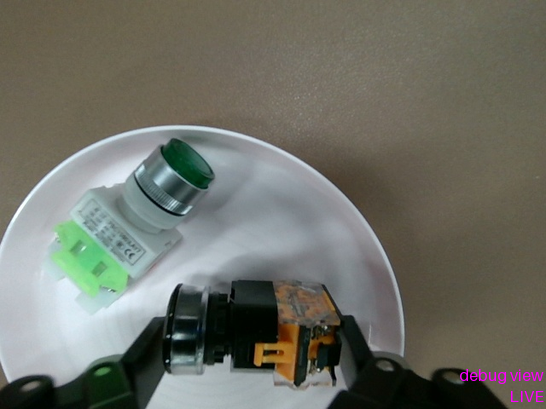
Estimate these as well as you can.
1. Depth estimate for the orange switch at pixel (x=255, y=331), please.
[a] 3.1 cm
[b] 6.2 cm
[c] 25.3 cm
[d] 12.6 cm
d
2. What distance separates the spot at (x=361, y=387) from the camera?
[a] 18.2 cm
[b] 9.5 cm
b
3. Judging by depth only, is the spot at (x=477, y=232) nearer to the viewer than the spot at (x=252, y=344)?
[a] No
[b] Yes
a
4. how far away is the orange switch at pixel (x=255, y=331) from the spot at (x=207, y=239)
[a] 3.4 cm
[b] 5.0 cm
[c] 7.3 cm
b
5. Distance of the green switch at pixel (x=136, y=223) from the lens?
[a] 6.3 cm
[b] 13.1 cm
b
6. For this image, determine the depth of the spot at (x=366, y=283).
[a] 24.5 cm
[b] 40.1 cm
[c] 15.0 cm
c
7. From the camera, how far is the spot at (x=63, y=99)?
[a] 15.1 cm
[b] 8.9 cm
a
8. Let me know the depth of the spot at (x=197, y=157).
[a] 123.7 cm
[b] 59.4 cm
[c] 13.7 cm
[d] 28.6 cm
c
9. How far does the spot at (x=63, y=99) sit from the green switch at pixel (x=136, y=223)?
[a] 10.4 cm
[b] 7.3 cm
b
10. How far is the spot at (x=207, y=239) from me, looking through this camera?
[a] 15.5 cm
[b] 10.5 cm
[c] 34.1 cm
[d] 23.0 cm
a
